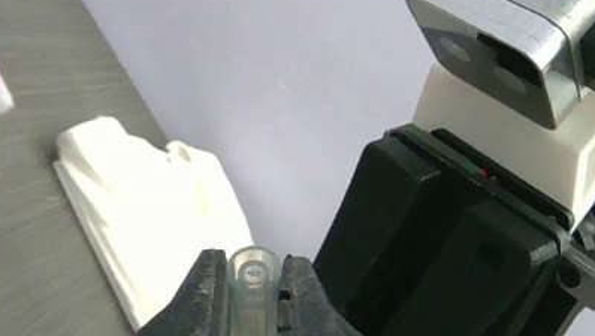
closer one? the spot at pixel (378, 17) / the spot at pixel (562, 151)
spot at pixel (562, 151)
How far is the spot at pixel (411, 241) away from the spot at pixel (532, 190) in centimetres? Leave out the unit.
3.6
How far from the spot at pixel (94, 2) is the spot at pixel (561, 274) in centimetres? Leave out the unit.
64.1
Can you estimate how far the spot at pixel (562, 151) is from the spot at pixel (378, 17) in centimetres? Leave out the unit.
50.3
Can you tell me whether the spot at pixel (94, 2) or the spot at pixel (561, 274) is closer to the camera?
spot at pixel (561, 274)
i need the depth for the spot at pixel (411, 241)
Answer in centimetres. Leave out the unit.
19.1
